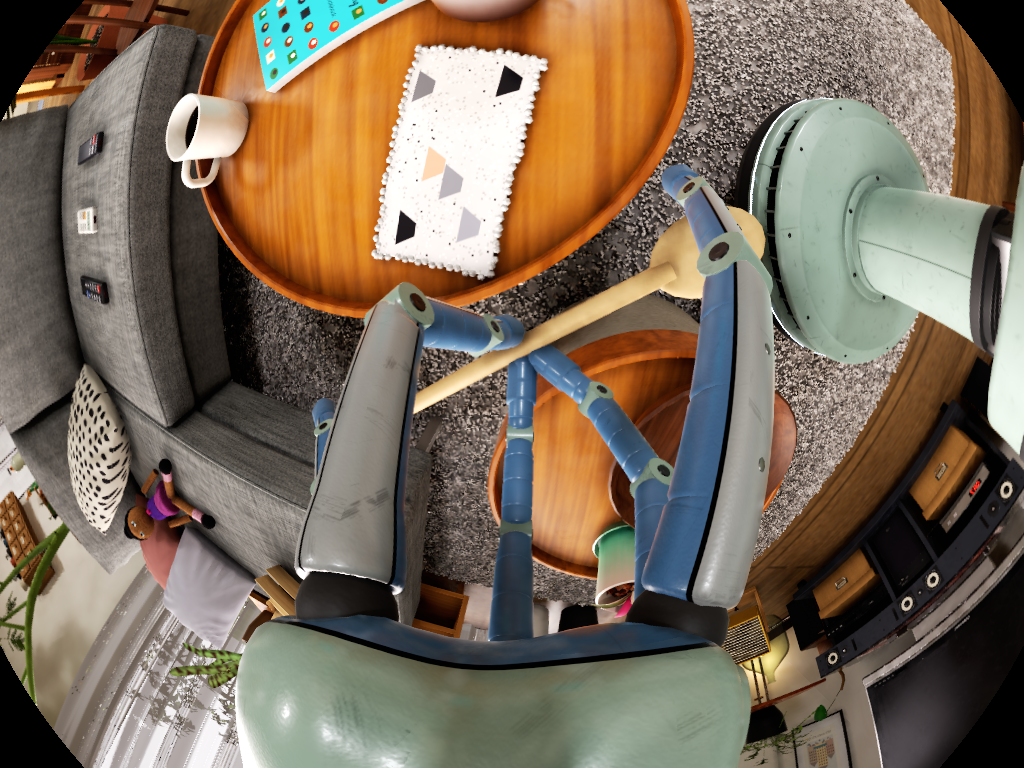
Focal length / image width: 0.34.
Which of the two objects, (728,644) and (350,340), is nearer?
(350,340)

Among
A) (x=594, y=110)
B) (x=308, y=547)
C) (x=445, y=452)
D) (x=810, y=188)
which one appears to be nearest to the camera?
(x=308, y=547)

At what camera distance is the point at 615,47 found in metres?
0.196

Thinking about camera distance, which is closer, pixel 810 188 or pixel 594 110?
pixel 594 110

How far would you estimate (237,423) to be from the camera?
1.920 ft

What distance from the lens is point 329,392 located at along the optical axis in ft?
2.745

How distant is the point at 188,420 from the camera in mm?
531

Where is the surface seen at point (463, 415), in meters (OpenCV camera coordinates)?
(-0.116, 0.075, 0.820)

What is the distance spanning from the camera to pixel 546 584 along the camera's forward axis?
113.8cm

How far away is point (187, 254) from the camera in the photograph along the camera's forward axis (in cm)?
44.3

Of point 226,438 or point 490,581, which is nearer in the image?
point 226,438

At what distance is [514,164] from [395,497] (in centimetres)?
30.0

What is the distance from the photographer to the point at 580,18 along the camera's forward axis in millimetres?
184

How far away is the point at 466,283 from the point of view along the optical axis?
32.7cm

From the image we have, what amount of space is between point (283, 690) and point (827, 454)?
1.228 m

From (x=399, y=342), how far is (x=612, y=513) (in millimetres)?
513

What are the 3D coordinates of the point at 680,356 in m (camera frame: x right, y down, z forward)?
(0.183, -0.030, 0.346)

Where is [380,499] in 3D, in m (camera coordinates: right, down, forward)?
(-0.019, 0.017, 0.045)

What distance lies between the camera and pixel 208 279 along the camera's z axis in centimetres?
52.6

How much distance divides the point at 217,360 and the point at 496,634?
89.1 cm

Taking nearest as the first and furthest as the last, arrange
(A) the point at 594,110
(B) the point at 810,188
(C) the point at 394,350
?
1. (C) the point at 394,350
2. (A) the point at 594,110
3. (B) the point at 810,188

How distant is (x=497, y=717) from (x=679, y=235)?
6.34 inches

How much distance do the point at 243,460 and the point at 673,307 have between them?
855 millimetres
